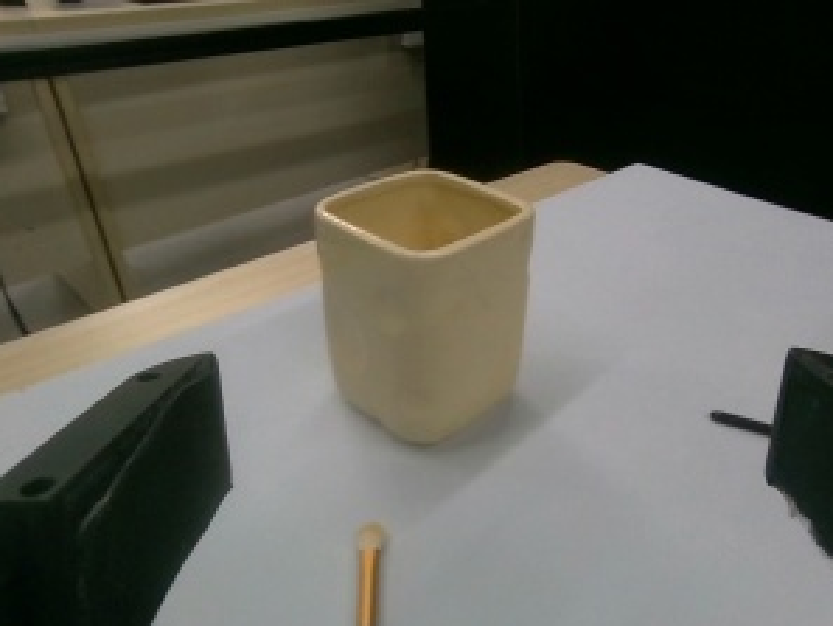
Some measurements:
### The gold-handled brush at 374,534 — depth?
Roughly 25.7 centimeters.

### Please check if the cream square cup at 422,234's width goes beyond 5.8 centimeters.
Yes.

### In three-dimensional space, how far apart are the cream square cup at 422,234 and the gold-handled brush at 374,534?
Roughly 15.8 centimeters.

